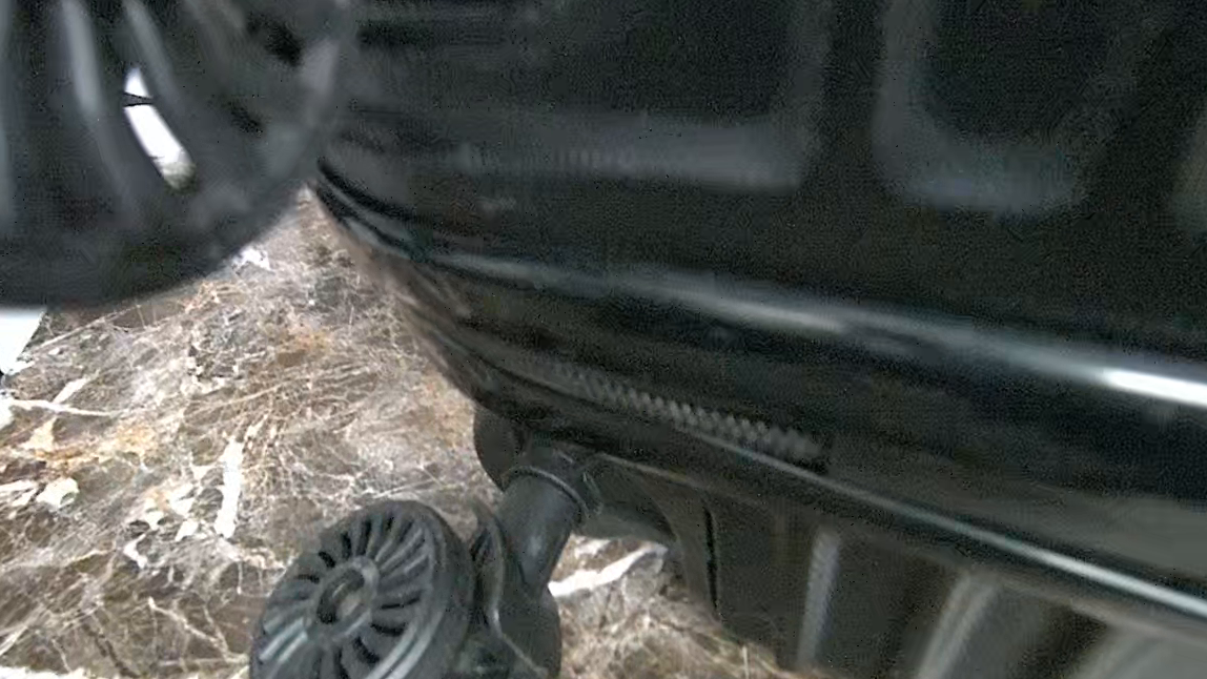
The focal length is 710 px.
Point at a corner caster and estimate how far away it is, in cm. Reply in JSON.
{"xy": [410, 629], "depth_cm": 13.5}
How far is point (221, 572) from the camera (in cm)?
21.7
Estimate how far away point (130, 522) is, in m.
0.238
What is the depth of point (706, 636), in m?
0.173
